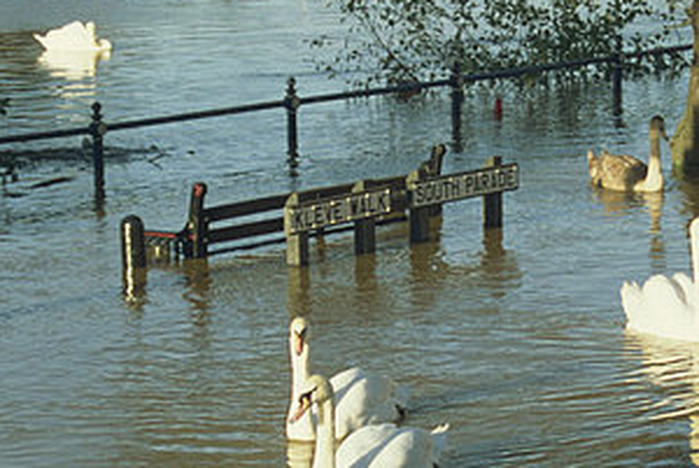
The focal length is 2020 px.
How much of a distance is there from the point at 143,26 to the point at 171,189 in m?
22.8

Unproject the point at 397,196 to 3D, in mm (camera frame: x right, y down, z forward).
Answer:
(473, -370, 20062)

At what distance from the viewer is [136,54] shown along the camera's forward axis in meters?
41.4

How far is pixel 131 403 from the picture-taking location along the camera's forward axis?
1434 centimetres

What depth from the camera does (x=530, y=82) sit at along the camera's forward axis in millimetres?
33859

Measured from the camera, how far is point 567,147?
1060 inches

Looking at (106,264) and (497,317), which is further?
(106,264)

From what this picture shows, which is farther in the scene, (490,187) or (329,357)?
(490,187)

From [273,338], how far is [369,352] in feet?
3.34

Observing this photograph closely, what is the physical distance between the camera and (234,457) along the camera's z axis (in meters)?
12.9

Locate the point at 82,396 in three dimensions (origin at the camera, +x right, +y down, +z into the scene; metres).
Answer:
(-1.94, 1.18, 14.57)

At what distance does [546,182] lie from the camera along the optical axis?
78.9ft

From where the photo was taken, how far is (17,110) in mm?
32501

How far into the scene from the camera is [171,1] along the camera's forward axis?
5353 centimetres

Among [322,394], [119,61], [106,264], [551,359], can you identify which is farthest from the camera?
[119,61]

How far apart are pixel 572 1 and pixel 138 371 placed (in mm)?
20111

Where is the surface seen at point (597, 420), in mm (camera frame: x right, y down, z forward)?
(1650, 1241, 13483)

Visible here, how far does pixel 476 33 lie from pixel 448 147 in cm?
1545

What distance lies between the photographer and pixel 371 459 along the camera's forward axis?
11760 millimetres

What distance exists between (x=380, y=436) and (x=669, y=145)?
49.5ft

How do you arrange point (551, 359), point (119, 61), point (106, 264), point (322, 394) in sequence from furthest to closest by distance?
1. point (119, 61)
2. point (106, 264)
3. point (551, 359)
4. point (322, 394)

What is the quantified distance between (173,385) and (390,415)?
7.04ft
